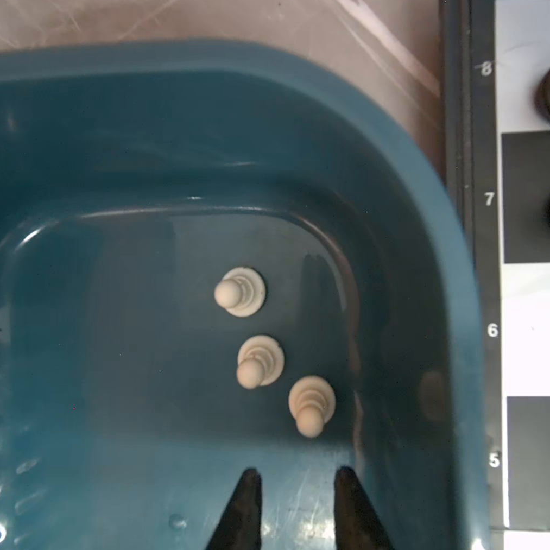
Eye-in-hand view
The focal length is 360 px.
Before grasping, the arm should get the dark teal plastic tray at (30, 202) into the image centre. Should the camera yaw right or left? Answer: Left.
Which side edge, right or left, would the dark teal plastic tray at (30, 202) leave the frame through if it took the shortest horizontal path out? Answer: Left.
